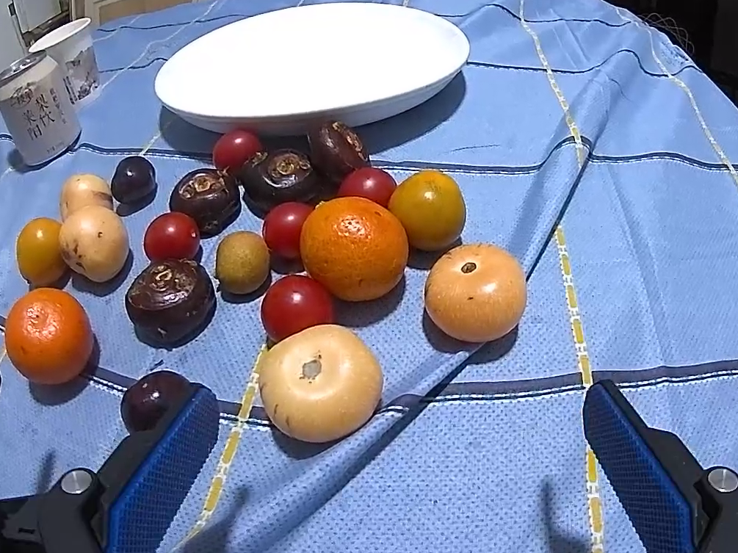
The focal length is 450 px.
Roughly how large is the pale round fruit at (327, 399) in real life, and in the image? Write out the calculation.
Actual size: about 4.0 cm
Edges: (295, 333), (346, 436)
Apparent size = sqrt((346 - 295)^2 + (436 - 333)^2) = 115 px
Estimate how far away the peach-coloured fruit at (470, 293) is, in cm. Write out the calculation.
Actual size: about 4.1 cm
Edges: (424, 293), (526, 293)
Apparent size = 526 - 424 = 102 px
Depth = focal length * actual size / apparent size = 450 * 4.1 / 102 = 18.1 cm
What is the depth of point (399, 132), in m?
0.300
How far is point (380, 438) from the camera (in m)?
0.157
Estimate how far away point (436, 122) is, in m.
0.311
